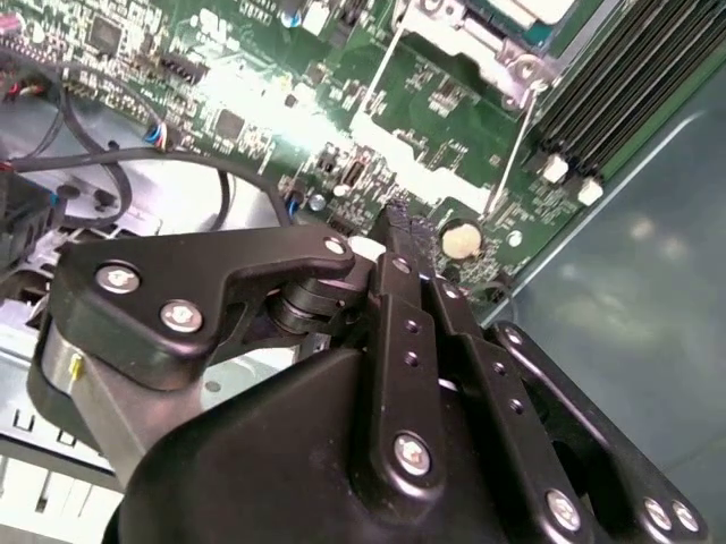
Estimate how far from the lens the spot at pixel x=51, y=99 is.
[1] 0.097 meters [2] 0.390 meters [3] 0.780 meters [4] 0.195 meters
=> 4
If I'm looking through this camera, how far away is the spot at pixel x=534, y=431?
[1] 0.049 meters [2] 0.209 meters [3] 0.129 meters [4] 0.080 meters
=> 4
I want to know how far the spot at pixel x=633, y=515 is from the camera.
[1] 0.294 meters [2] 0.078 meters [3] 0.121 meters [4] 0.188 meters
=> 2
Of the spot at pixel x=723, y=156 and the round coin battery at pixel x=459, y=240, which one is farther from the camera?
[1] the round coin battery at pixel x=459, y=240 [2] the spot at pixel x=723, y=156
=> 1
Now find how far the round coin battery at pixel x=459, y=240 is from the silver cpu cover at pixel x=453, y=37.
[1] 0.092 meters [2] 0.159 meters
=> 1
